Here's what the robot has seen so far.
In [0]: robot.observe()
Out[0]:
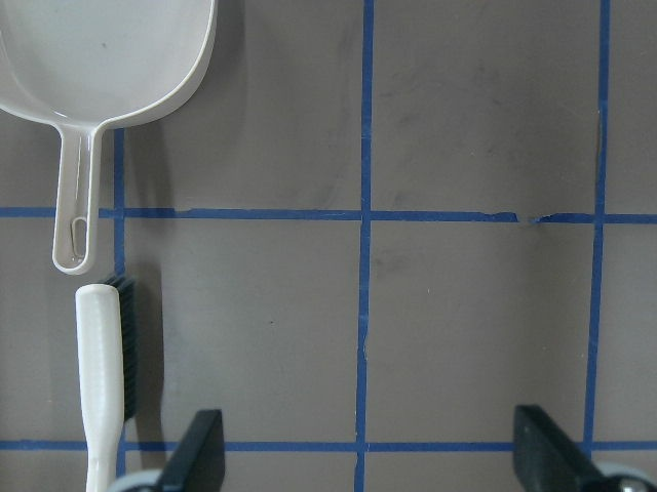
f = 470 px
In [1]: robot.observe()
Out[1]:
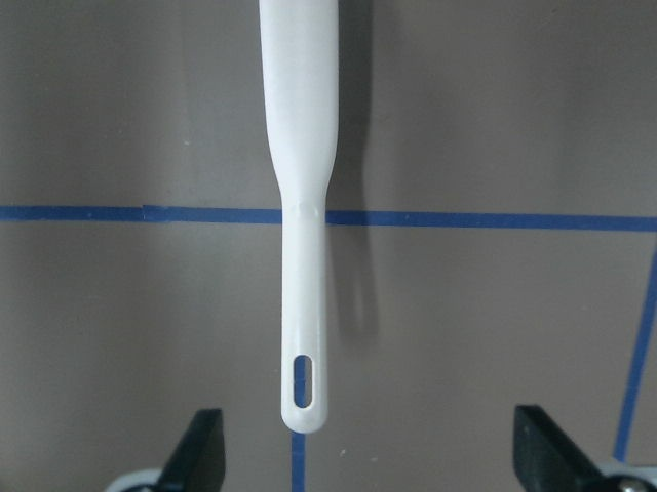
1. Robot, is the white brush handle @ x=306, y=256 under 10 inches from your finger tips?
yes
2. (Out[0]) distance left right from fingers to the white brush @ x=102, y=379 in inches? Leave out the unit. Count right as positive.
-8.7
